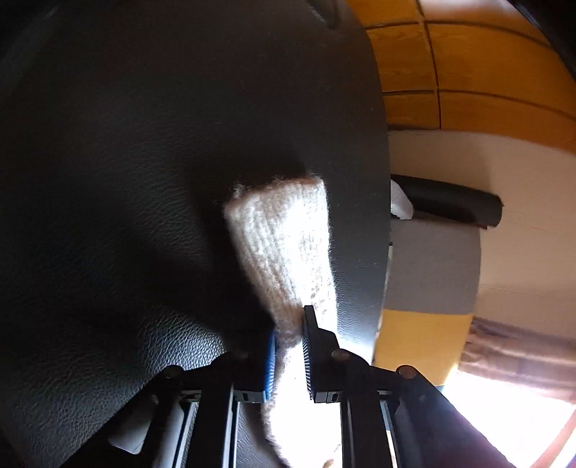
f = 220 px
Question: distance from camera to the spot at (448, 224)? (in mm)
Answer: 724 mm.

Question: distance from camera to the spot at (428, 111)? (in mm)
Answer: 712 mm.

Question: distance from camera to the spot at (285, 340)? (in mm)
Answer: 120 mm.

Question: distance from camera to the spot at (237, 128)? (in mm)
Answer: 89 mm.

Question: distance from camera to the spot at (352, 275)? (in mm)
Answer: 223 mm.

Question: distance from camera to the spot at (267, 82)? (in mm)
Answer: 98 mm.

